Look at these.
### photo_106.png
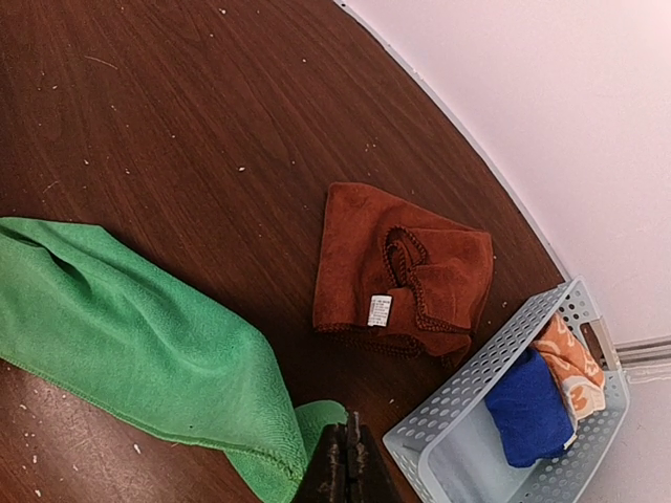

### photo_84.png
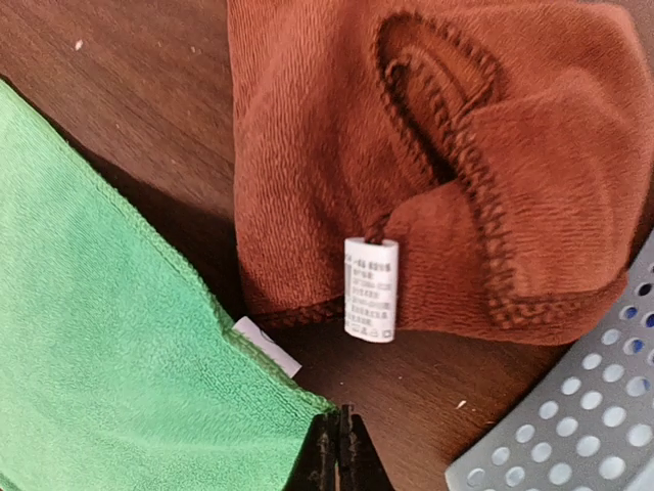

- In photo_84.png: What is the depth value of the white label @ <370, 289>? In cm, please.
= 8.1
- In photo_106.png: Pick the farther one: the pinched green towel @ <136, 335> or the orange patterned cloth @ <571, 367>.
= orange patterned cloth
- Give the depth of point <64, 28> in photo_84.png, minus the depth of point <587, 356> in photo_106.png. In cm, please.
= -21.4
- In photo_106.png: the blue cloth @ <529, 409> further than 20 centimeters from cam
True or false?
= true
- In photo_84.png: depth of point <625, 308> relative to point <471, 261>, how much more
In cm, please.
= 4.5
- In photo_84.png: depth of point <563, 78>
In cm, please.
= 8.6
